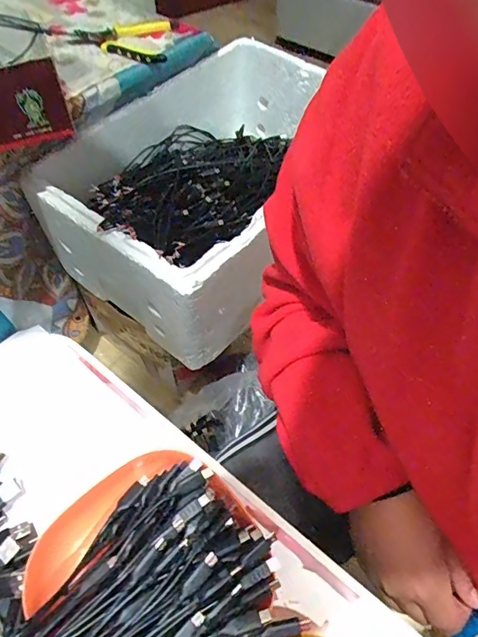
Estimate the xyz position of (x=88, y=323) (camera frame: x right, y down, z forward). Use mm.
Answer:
(-308, 11, 917)

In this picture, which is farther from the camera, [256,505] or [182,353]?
[182,353]

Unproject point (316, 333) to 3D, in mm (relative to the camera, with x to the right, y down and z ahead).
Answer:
(68, 13, 391)

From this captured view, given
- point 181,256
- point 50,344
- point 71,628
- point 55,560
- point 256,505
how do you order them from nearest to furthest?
point 71,628 → point 55,560 → point 256,505 → point 50,344 → point 181,256

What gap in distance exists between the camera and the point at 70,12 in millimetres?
708

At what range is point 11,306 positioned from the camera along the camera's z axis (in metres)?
0.733

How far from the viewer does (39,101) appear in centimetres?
52.2

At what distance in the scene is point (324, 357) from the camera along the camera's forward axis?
374mm

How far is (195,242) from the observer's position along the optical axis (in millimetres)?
589

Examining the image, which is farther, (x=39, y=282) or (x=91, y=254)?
(x=39, y=282)

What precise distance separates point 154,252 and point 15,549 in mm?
353

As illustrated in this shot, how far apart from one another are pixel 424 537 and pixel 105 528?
0.224 m

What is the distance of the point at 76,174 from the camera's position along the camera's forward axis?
69.3 centimetres

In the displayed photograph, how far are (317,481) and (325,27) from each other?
1.648m

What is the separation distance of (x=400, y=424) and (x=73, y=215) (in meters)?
0.484

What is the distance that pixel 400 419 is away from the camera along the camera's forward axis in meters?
0.309

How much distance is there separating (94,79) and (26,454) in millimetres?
529

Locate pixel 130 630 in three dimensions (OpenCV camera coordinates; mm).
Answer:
(-61, 176, 252)

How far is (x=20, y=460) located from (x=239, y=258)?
0.346 m

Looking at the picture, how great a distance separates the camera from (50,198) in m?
0.601

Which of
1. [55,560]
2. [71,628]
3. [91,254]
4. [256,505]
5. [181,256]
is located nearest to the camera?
[71,628]

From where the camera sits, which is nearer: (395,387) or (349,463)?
(395,387)

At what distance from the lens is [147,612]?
0.843 feet
